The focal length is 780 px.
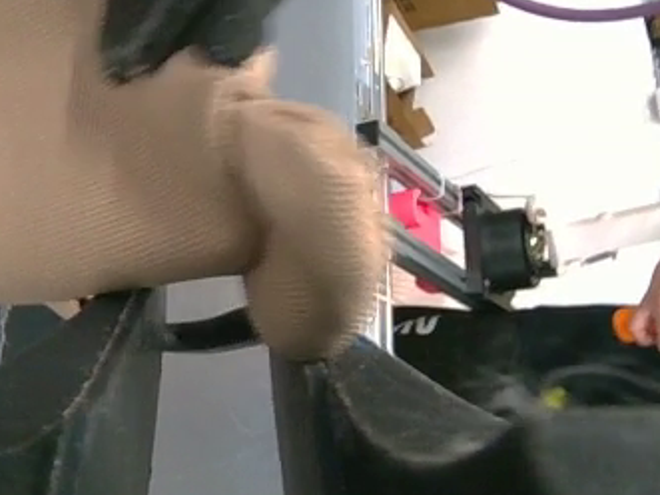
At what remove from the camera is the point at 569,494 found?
0.113 feet

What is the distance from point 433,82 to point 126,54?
239.1 cm

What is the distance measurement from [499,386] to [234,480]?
1.805 feet

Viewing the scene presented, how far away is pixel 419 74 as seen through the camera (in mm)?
2192

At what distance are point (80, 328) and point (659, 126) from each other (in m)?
2.292

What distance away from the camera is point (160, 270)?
0.106 metres

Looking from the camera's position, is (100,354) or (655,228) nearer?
(100,354)

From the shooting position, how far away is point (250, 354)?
24.73 inches

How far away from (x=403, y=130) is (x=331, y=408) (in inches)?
82.36

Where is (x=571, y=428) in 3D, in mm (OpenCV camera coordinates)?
(10, 8, 36)

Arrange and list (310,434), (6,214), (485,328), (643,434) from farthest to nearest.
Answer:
(485,328), (6,214), (310,434), (643,434)

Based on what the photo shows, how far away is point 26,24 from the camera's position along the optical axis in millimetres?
102

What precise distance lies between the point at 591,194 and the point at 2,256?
2.218m

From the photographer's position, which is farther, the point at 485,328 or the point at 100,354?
the point at 485,328

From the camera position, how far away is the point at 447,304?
44.44 inches

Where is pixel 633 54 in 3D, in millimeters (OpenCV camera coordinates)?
(831, -536, 2245)

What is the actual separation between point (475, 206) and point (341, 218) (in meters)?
1.011

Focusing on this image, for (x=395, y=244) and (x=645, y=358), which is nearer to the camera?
(x=395, y=244)

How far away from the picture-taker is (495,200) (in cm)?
110.8

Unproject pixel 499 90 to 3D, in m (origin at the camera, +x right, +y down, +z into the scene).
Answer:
(0.490, -0.461, 2.341)

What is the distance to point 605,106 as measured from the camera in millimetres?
2234

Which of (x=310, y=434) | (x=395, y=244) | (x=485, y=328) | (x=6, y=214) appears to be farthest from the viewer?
(x=485, y=328)

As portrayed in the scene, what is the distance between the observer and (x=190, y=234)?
10.0 cm
